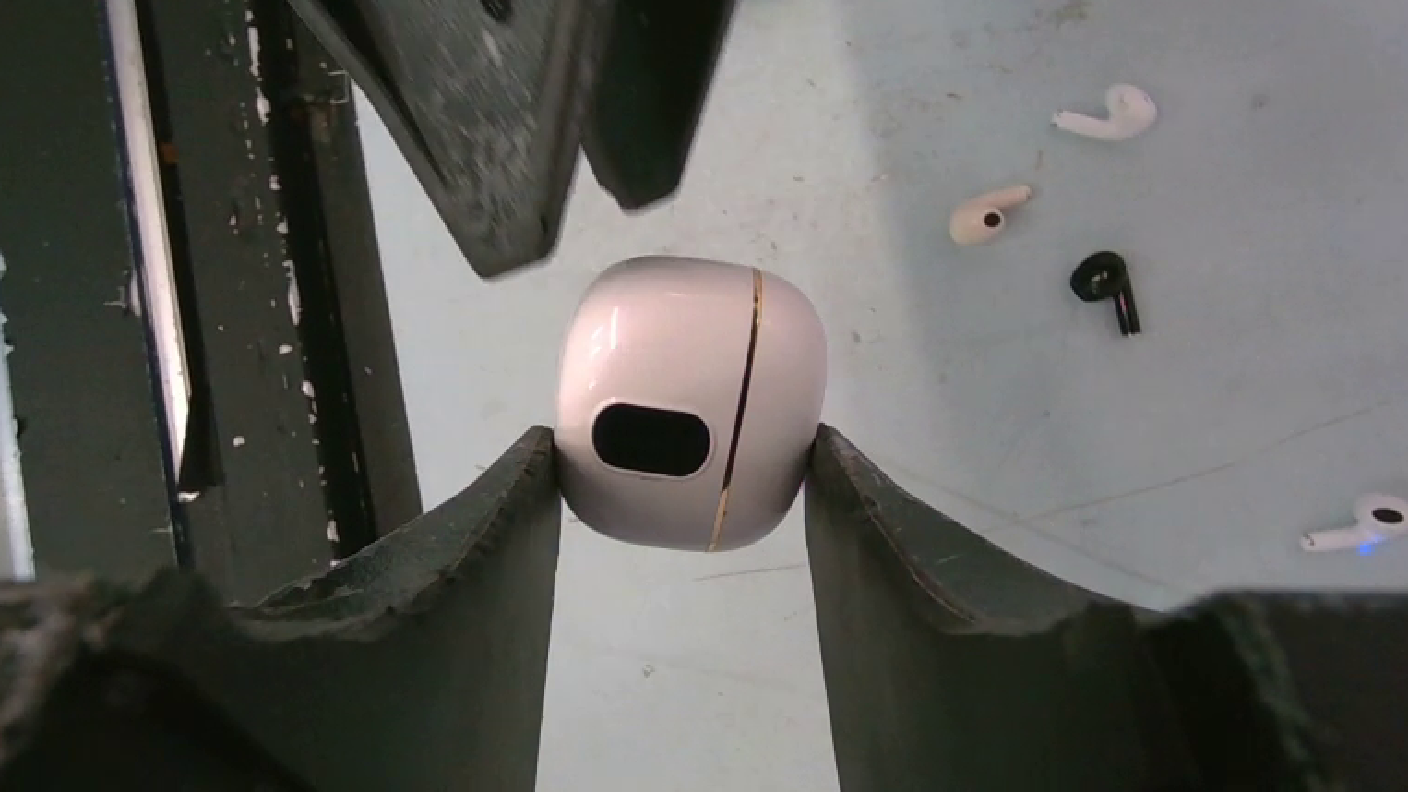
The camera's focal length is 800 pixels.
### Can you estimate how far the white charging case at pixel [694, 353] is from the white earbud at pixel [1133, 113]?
22.8 cm

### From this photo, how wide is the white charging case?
4.2 cm

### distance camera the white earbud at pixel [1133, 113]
27.1 cm

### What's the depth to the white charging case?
12.2 cm

